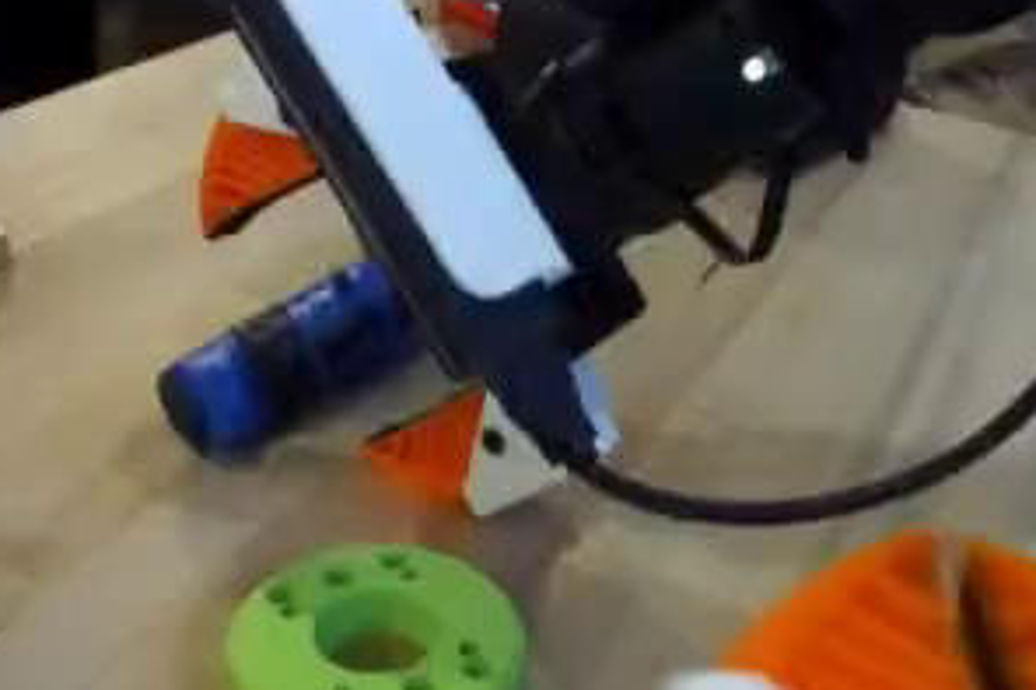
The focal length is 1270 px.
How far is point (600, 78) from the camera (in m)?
0.369
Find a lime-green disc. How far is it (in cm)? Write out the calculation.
Position in the image: (376, 642)
Edges: (225, 663), (523, 663)
Apparent size = 523 - 225 = 298 px
True size ≈ 8.7 cm
Distance from the camera = focal length · true size / apparent size = 1270 · 8.7 / 298 = 37.1 cm
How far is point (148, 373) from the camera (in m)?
0.528
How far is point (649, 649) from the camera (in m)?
0.426
